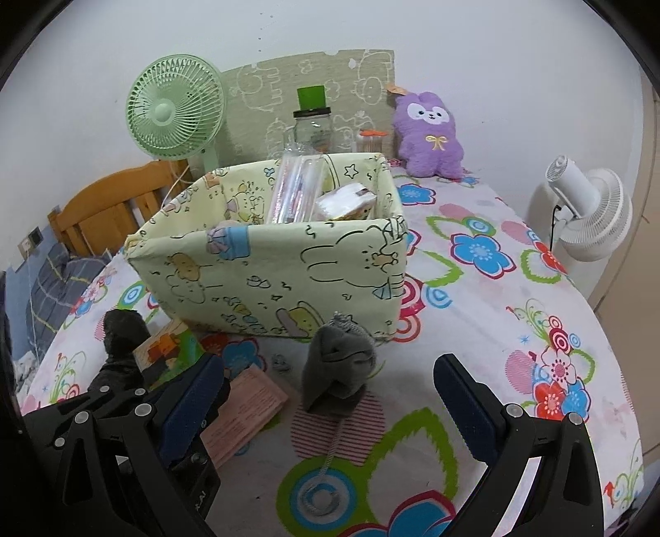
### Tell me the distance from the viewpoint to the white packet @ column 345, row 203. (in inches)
7.3 inches

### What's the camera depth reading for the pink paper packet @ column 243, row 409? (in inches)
5.6 inches

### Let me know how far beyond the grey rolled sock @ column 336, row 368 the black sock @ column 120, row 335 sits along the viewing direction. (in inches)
2.0 inches

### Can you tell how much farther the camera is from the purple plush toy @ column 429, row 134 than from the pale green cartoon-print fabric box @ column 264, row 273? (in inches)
10.0 inches

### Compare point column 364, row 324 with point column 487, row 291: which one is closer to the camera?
point column 364, row 324

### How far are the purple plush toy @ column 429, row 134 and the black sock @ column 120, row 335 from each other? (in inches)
21.7 inches

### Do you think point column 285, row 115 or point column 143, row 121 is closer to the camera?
point column 143, row 121

